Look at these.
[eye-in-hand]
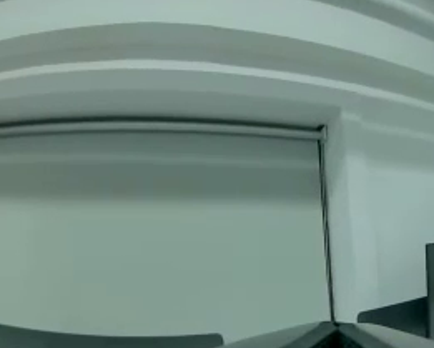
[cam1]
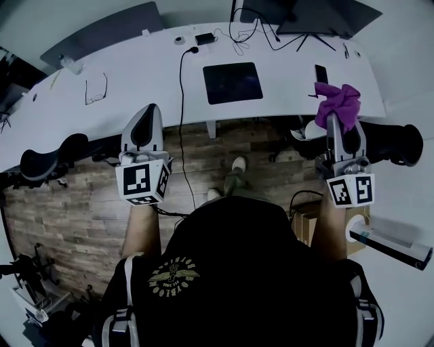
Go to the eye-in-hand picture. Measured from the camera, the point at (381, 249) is 0.75 m away.
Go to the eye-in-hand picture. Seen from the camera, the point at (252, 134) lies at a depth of 1.12 m.
